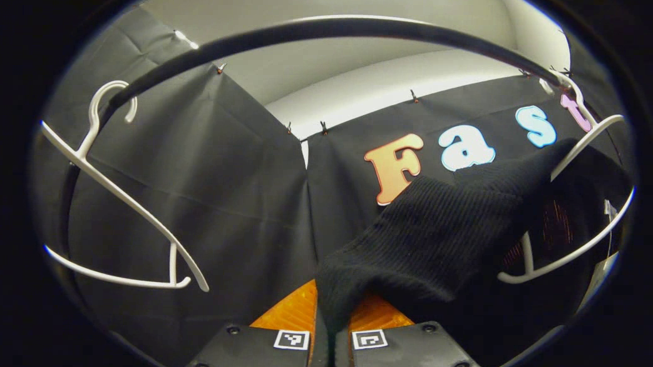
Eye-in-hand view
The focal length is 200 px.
Query: Pixel 411,157 nearer to the lens than pixel 362,143? Return a boolean.
Result: true
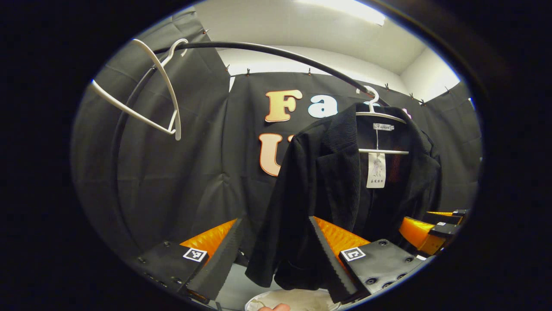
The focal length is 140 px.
Query: The black jacket near 345,185 nearer to the lens than pixel 209,216? Return a boolean.
Result: true
